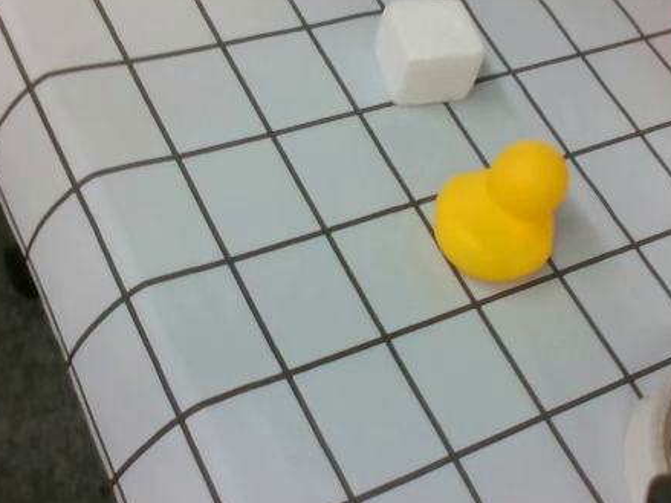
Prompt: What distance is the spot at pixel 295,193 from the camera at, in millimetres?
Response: 374 millimetres

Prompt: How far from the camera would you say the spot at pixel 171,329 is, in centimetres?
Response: 32.9 centimetres

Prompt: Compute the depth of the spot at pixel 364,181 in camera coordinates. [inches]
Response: 15.2 inches

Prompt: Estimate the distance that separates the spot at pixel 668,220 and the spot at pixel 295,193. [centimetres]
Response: 16.8 centimetres

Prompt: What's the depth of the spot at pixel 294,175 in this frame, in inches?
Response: 14.9 inches

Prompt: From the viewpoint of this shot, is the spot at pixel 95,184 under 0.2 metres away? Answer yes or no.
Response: No

